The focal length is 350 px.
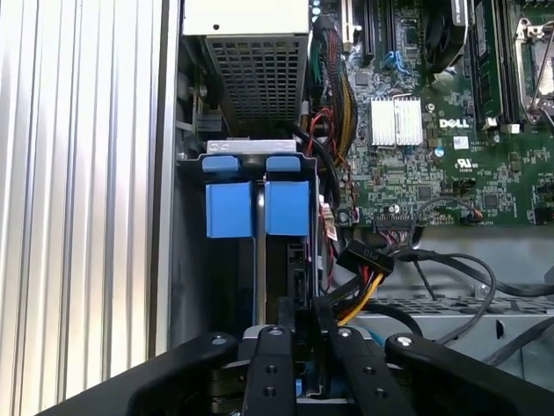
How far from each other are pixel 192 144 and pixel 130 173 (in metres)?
0.187

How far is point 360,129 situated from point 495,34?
0.487ft

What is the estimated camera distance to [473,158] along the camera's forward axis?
30.9 centimetres

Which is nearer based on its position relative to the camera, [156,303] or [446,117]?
[156,303]

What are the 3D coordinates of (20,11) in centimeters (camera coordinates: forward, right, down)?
(36.3, -26.7, -20.5)

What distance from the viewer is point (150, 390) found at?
84mm

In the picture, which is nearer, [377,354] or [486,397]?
[486,397]

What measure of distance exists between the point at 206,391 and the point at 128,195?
10.84 inches

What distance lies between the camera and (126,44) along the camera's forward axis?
36.0 cm

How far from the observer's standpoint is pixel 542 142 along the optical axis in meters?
0.310

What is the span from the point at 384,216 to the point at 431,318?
108mm

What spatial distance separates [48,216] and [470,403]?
0.371m

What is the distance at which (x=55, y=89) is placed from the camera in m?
0.352

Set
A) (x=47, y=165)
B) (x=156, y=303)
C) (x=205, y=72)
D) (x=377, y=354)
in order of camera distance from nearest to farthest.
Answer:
(x=377, y=354) → (x=156, y=303) → (x=205, y=72) → (x=47, y=165)

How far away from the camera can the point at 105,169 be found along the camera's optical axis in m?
0.342

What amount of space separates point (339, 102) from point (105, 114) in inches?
9.52

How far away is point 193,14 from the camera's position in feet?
0.564

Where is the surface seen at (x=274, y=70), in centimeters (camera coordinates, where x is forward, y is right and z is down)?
(20.4, -0.1, -8.0)

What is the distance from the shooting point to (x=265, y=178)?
172 mm

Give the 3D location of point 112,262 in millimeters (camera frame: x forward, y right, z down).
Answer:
(330, -157, 52)

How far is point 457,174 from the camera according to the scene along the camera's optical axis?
307 millimetres

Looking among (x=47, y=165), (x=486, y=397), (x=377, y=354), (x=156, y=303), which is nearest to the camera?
(x=486, y=397)

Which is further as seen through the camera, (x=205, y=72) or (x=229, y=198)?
(x=205, y=72)
